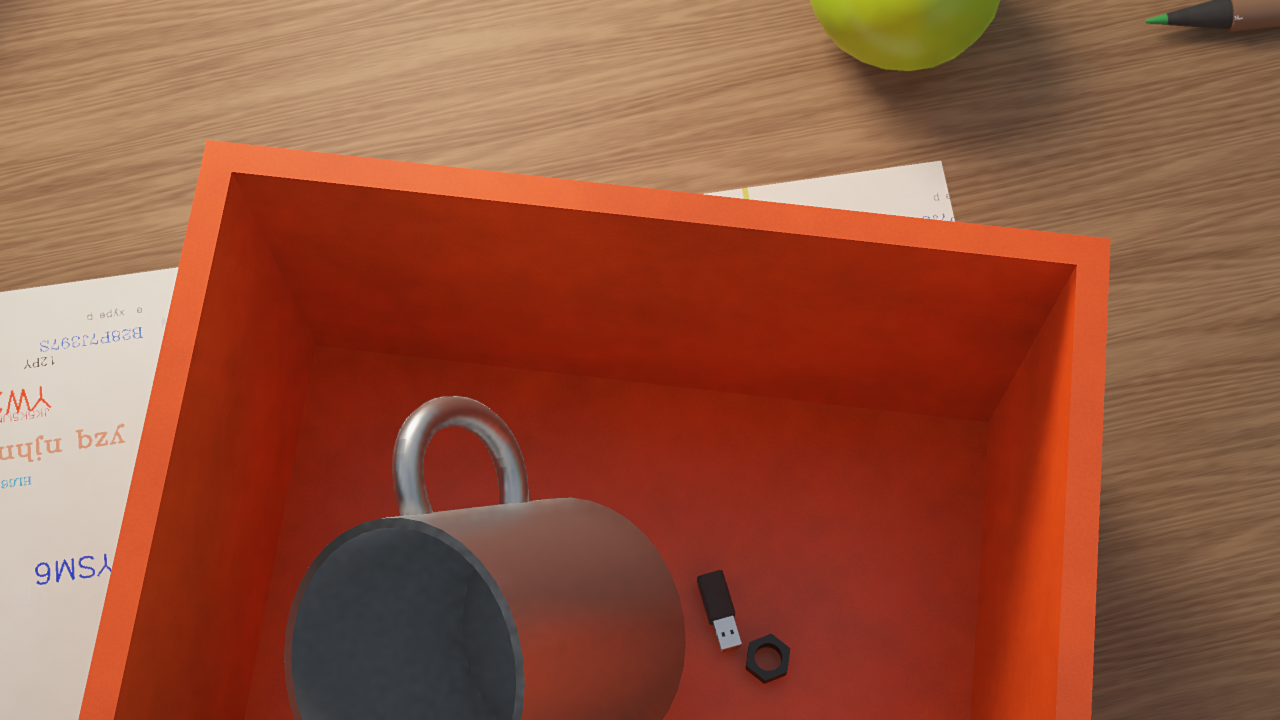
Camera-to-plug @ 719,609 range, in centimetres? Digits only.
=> 72.7
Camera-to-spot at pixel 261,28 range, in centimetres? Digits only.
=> 83.1
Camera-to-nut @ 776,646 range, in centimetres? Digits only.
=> 72.6
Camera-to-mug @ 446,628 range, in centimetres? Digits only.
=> 65.3
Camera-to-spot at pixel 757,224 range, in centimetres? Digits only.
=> 61.2
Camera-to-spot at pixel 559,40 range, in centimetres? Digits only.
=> 82.8
